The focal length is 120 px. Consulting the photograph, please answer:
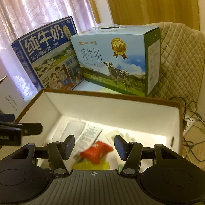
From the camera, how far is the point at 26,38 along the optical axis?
25.5cm

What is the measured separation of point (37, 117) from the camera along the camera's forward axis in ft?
0.976

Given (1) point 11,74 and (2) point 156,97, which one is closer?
(2) point 156,97

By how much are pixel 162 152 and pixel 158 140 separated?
0.649ft

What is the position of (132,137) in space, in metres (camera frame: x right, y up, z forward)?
(0.074, -0.083, 0.270)

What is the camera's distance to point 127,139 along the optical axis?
0.269 meters

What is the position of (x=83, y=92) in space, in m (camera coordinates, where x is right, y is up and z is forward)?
(-0.039, 0.022, 0.250)

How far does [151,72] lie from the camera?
0.295 metres

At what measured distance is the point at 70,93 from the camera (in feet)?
0.879

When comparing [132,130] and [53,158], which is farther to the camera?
[132,130]

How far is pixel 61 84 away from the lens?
1.374 ft

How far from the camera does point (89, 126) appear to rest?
320 millimetres

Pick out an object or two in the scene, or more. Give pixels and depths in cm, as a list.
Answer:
- red foil candy wrapper (97, 151): 23.5 cm
- beige quilted cushion (181, 62): 45.2 cm

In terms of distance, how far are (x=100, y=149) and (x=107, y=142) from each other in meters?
0.038

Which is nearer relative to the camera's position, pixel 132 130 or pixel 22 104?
pixel 132 130

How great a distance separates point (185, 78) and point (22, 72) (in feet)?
5.369

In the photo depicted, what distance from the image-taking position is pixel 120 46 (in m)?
0.266

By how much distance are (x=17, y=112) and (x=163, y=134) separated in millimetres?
501
